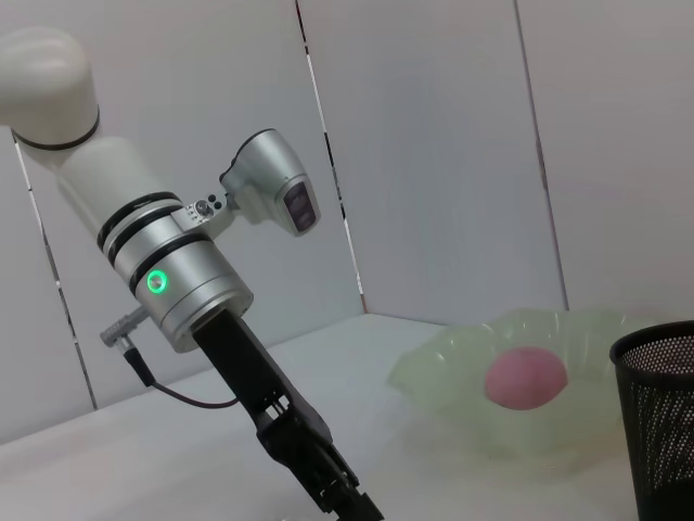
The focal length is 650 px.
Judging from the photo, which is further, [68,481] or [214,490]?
[68,481]

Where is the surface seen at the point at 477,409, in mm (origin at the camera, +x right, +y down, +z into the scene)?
(85, 101, 452)

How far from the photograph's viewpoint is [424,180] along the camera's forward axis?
79.7 centimetres

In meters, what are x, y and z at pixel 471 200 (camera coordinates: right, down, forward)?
(0.131, -0.069, 0.736)

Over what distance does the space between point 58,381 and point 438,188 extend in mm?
522

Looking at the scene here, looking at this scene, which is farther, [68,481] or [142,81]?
[142,81]

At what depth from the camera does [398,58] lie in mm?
777

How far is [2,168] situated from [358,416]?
0.51 m

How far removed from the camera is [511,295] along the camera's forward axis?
722mm

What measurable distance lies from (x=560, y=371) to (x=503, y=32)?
1.074 ft

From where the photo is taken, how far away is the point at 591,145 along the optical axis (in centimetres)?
58.3

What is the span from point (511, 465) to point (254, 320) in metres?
0.53

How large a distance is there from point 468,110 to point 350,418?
0.34 m

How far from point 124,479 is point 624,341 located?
44.8 centimetres

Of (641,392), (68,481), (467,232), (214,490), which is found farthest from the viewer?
(467,232)

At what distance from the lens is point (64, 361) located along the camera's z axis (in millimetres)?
819

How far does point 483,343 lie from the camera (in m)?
0.60

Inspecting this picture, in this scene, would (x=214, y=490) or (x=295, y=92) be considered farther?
(x=295, y=92)

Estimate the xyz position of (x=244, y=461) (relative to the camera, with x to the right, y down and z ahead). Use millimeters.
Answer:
(-95, 173, 571)

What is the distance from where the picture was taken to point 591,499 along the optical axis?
1.326 feet

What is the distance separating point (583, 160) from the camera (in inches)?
23.37

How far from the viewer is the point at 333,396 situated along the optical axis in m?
0.68

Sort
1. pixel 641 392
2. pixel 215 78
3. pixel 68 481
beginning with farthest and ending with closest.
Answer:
pixel 215 78 → pixel 68 481 → pixel 641 392
